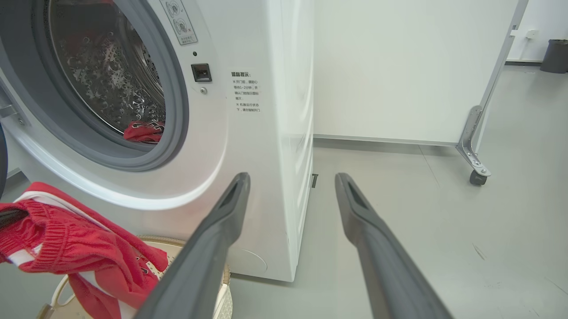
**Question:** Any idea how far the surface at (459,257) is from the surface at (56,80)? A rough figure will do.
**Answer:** 97cm

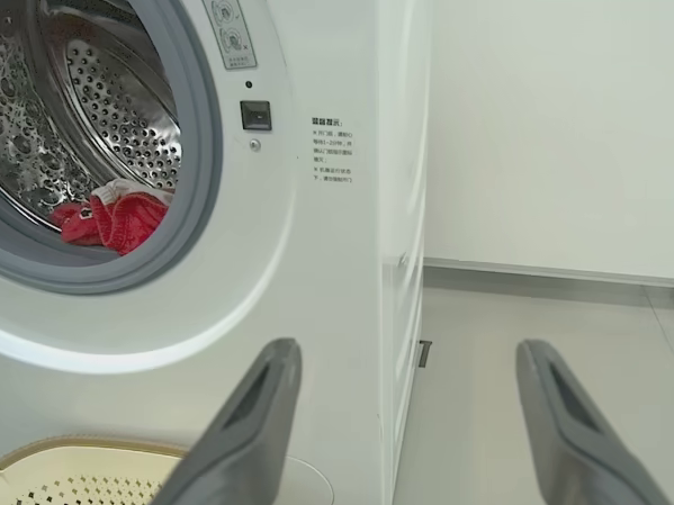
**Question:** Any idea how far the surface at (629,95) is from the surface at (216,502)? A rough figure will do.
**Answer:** 102cm

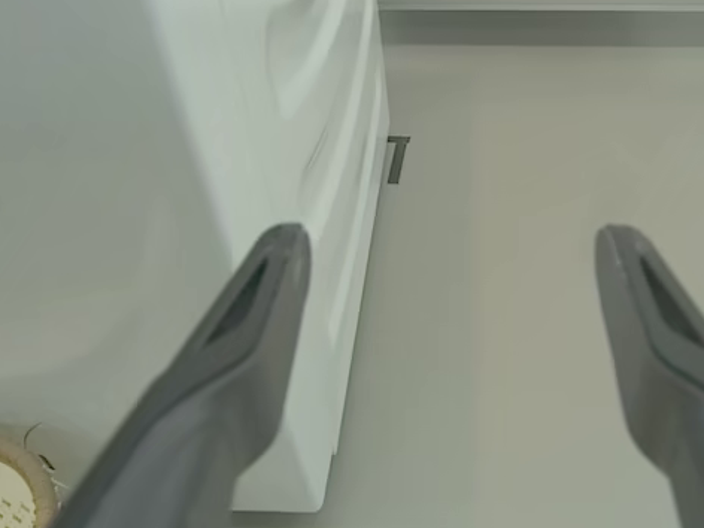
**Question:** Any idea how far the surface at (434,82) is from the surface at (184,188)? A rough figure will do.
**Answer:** 66cm

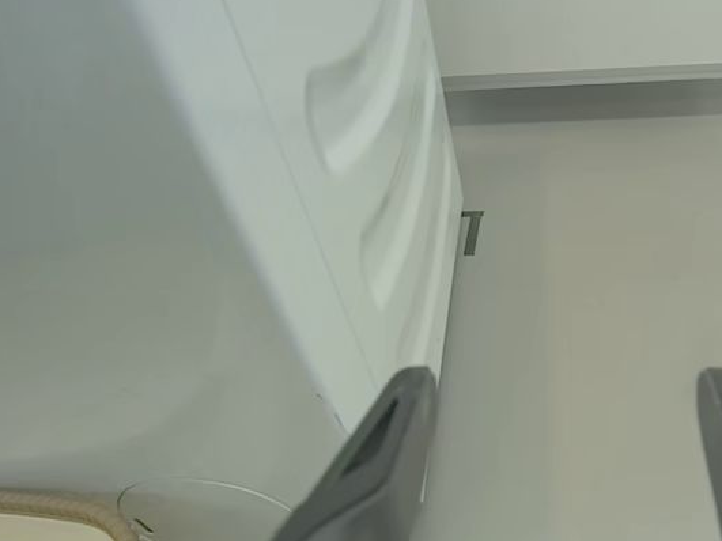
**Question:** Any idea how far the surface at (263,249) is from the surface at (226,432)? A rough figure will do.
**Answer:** 13cm

